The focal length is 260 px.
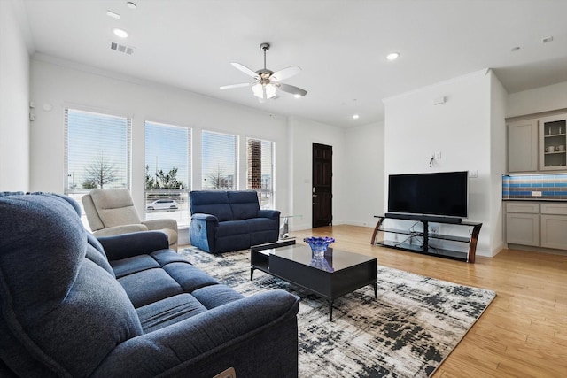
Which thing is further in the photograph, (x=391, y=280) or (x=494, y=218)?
(x=494, y=218)

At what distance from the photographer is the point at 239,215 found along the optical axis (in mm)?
4914

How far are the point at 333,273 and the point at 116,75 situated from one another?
179 inches

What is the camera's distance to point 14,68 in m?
2.58

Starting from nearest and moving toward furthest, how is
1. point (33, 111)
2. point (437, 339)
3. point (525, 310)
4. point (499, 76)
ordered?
point (437, 339)
point (525, 310)
point (33, 111)
point (499, 76)

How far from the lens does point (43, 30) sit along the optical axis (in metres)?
3.05

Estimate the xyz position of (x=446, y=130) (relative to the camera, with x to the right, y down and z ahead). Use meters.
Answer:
(2.83, -1.02, 4.45)

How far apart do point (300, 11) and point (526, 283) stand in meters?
3.96

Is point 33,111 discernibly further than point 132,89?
No

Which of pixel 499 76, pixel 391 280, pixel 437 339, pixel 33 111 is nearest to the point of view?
pixel 437 339

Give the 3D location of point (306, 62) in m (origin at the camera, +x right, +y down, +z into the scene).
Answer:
(0.35, -1.87, 3.78)

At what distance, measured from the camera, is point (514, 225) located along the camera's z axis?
14.9ft

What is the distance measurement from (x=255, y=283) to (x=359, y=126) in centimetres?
609

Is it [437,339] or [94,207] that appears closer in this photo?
[437,339]

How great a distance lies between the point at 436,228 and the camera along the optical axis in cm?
457

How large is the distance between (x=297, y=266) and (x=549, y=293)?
8.91 ft

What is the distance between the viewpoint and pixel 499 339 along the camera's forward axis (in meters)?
1.87

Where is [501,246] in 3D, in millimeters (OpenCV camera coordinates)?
(3915, 1032, 4586)

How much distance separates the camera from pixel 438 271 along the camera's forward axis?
3.38 m

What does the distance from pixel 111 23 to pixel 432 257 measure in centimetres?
541

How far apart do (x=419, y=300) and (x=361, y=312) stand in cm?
68

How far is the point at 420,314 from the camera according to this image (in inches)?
86.5

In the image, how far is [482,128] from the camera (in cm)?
405
